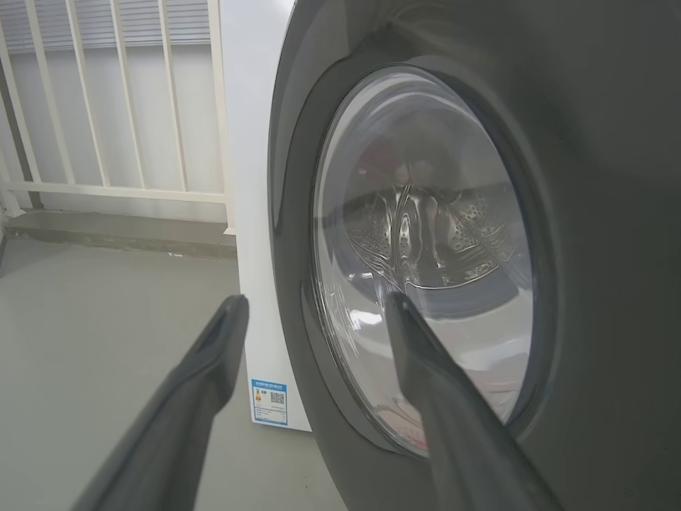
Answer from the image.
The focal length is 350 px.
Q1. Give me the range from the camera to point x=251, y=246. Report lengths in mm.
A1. 489

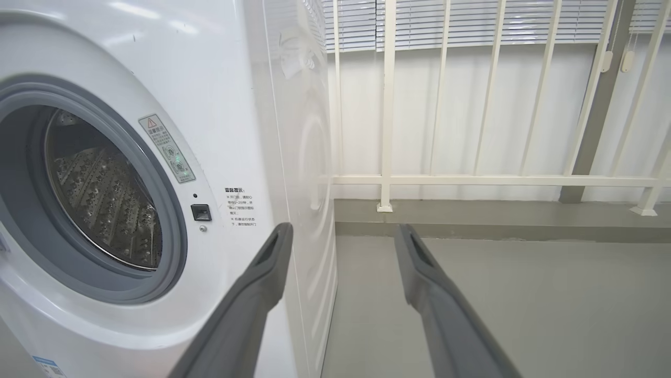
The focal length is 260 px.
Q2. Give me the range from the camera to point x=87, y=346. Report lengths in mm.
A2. 420

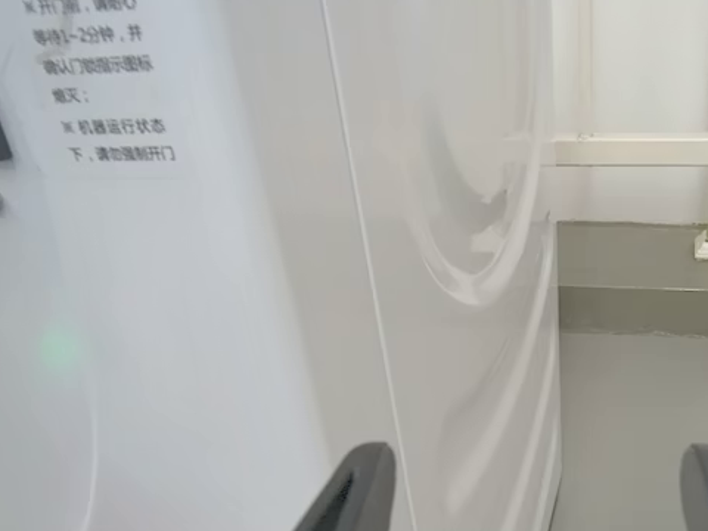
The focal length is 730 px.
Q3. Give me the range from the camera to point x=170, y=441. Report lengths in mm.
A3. 223

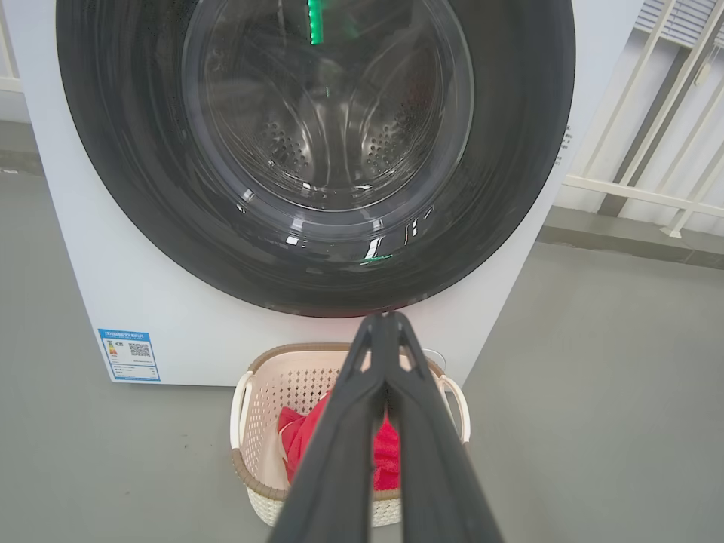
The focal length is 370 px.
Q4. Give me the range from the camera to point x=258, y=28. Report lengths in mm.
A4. 348

